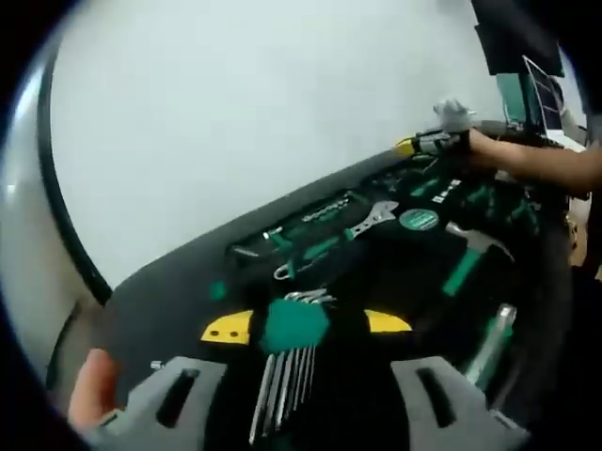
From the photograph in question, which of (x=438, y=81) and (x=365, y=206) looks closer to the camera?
(x=365, y=206)

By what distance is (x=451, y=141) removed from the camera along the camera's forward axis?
28.0 cm

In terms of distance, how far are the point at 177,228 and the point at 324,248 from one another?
0.449m

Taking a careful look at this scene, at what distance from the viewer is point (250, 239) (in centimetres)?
32.4

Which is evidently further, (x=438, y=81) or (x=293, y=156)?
(x=438, y=81)

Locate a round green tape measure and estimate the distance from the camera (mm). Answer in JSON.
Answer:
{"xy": [419, 219], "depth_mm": 223}

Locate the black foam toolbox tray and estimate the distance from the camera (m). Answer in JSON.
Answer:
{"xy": [179, 282], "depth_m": 0.315}

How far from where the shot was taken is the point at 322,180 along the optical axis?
586 mm

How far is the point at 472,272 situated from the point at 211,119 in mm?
597

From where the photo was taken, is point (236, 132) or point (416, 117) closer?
point (236, 132)

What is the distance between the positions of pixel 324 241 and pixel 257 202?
366 millimetres

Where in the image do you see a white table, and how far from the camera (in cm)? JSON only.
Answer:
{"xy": [235, 103], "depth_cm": 44.9}

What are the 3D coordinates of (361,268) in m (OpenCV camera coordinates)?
(0.055, 0.042, 0.187)

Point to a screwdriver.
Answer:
[492, 339]

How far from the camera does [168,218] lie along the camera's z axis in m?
0.456

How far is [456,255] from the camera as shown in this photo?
6.06 inches

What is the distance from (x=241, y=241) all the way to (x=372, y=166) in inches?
17.04

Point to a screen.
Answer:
(540, 85)

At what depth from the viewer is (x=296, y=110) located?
533 millimetres

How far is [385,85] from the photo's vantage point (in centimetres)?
64.5

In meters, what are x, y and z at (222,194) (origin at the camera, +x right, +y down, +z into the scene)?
(-0.227, -0.083, 0.513)

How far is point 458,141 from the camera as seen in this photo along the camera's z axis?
27.1cm

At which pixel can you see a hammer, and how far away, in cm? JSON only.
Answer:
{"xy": [470, 256], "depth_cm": 14.3}
